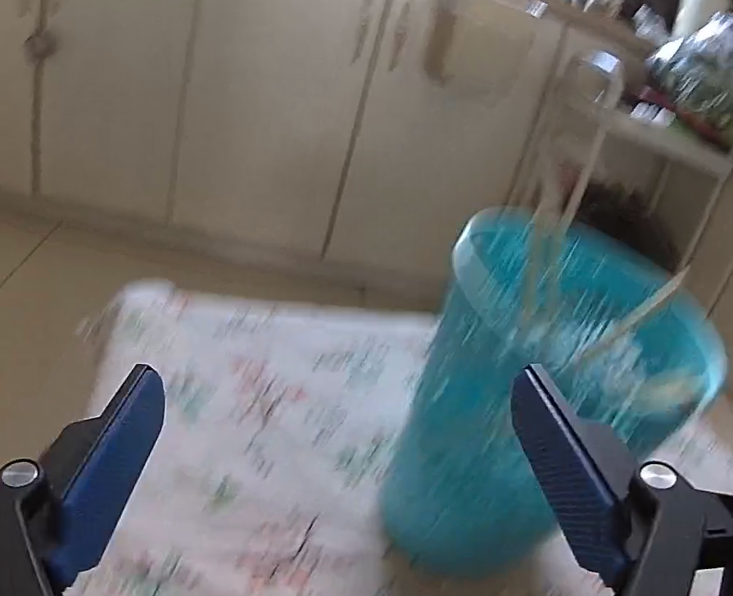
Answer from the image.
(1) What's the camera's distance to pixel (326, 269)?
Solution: 1.18 m
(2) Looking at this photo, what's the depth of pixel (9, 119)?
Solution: 0.91 m
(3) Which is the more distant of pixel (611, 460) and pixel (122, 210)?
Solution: pixel (122, 210)
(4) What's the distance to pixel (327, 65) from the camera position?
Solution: 0.91 m
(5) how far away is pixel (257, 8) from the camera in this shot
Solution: 0.83 m
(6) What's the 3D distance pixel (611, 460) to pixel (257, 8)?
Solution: 0.98 m
